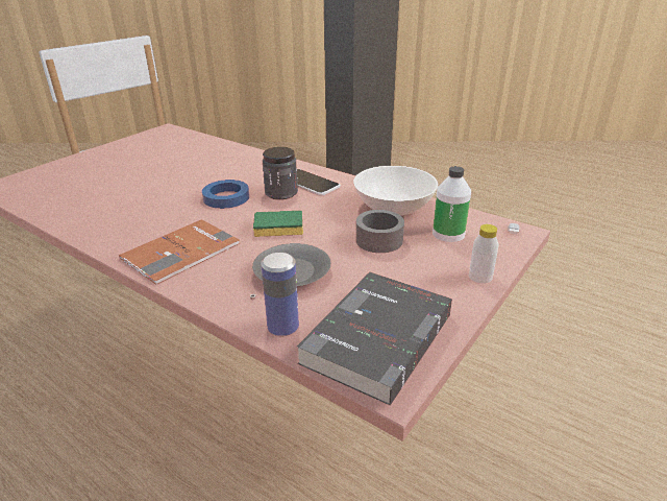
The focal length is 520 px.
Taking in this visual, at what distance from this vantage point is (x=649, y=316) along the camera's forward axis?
188.4 centimetres

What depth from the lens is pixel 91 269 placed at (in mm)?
2179

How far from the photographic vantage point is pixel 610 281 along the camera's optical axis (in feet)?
6.80

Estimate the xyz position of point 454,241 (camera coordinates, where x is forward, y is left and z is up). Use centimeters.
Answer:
(109.5, -25.7, 1.9)

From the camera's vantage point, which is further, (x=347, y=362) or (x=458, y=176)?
(x=458, y=176)

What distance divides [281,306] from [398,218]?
0.38m

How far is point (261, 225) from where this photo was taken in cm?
110.9

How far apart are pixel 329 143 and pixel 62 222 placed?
157.7cm

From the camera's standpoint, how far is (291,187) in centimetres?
126.0

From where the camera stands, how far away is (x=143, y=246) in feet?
3.52

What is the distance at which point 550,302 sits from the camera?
6.440 ft

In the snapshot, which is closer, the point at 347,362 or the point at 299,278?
the point at 347,362

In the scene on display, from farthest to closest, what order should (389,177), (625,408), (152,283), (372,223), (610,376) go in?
(610,376), (625,408), (389,177), (372,223), (152,283)

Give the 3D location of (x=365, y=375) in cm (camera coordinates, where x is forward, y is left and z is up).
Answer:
(72.2, -4.4, -17.4)

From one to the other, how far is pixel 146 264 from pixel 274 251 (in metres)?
0.25

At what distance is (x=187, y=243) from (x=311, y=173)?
43.6 centimetres

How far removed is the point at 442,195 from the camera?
1052mm
